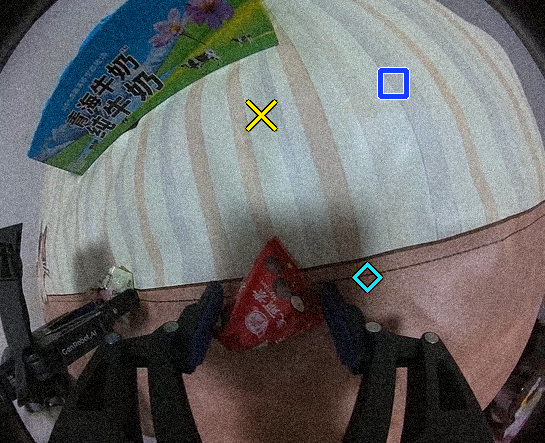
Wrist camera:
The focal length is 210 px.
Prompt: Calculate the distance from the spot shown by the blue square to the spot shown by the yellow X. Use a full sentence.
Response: The Euclidean distance from the spot shown by the blue square to the spot shown by the yellow X measures 10.0 cm.

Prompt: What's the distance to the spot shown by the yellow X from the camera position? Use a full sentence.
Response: Seen from the camera, the spot shown by the yellow X lies at a depth of 13.3 cm.

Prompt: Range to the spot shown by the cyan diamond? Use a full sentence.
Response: The distance between the lens and the spot shown by the cyan diamond is 12.3 cm.

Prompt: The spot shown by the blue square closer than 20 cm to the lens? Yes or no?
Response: Yes.

